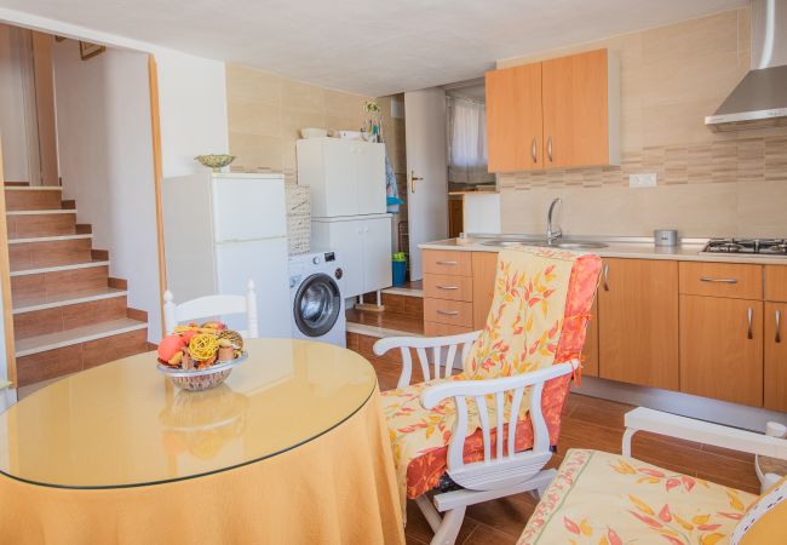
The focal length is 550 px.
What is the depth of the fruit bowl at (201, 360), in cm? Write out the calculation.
Endpoints: (157, 356), (245, 356)
True size ≈ 24.0 cm
Apparent size = 245 - 157 = 88 px
Distance = focal length × true size / apparent size = 550 × 24.0 / 88 = 150.0 cm
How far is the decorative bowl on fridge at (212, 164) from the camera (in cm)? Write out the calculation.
Endpoints: (194, 158), (235, 158)
True size ≈ 27.7 cm
Apparent size = 235 - 194 = 41 px
Distance = focal length × true size / apparent size = 550 × 27.7 / 41 = 371.6 cm
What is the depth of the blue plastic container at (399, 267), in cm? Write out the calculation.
Endpoints: (399, 251), (399, 287)
True size ≈ 36.7 cm
Apparent size = 287 - 251 = 36 px
Distance = focal length × true size / apparent size = 550 × 36.7 / 36 = 560.7 cm
